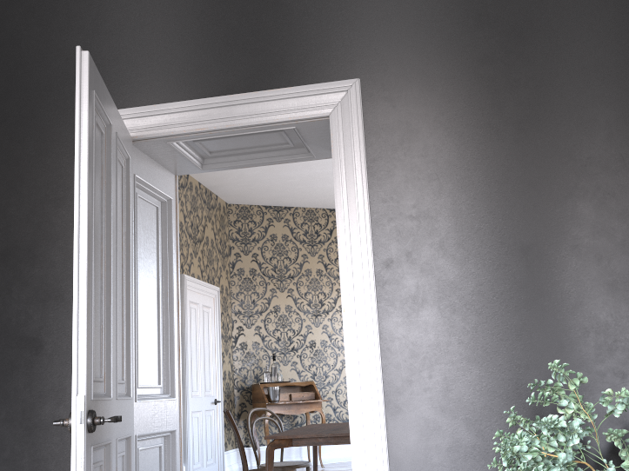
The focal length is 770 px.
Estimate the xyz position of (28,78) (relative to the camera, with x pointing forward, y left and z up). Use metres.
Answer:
(4.14, 1.55, 0.85)

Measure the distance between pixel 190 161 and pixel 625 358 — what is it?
2.47 meters

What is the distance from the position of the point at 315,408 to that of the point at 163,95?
7591 millimetres

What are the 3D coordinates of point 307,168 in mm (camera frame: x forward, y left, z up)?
(10070, 91, 883)

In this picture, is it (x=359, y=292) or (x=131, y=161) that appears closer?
(x=359, y=292)

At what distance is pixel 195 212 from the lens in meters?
10.2

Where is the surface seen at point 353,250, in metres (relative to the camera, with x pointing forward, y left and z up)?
(3.62, -0.18, -0.07)

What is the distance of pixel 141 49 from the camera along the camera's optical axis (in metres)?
4.04

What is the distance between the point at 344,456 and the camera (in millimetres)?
11586

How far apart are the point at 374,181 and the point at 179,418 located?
1.79 metres

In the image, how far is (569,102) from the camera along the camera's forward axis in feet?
11.7

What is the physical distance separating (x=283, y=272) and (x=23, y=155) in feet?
26.0

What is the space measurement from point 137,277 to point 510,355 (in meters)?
1.91

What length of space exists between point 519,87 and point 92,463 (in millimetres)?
2465

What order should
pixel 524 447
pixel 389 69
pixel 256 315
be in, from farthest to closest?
1. pixel 256 315
2. pixel 389 69
3. pixel 524 447

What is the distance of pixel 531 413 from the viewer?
3342mm

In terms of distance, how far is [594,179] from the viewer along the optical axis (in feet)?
11.4

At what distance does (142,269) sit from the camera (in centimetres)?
412

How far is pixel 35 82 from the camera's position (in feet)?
13.5

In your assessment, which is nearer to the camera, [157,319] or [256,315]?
[157,319]

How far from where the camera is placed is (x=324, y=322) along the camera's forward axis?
39.2 ft

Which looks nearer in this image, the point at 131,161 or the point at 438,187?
the point at 438,187

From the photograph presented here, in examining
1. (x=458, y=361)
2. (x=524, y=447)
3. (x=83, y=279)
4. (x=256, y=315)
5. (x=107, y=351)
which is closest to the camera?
(x=524, y=447)
